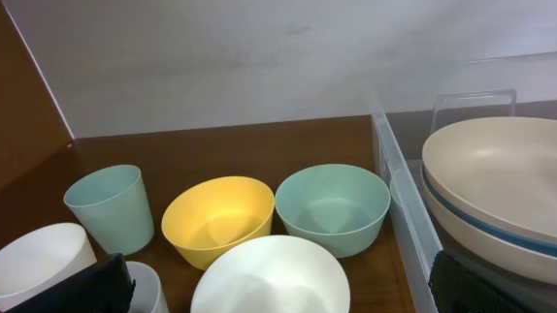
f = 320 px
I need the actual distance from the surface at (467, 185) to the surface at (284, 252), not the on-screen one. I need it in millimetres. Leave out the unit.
216

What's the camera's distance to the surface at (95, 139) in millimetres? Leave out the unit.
694

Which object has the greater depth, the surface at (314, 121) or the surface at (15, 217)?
surface at (314, 121)

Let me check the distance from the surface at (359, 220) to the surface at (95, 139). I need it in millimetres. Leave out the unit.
608

